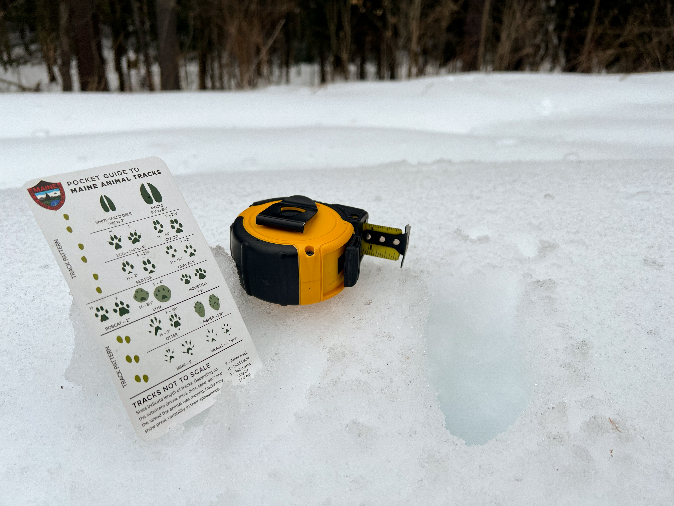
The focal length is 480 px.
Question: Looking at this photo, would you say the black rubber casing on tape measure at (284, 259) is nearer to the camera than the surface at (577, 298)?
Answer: yes

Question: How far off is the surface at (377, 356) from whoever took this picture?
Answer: 11.3 in

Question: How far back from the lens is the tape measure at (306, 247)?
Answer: 10.8 in

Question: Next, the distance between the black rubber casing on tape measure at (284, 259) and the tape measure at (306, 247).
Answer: 0.6 in

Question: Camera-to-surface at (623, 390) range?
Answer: 10.6 in

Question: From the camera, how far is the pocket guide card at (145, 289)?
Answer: 9.8 in

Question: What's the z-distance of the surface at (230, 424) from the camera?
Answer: 9.9 in

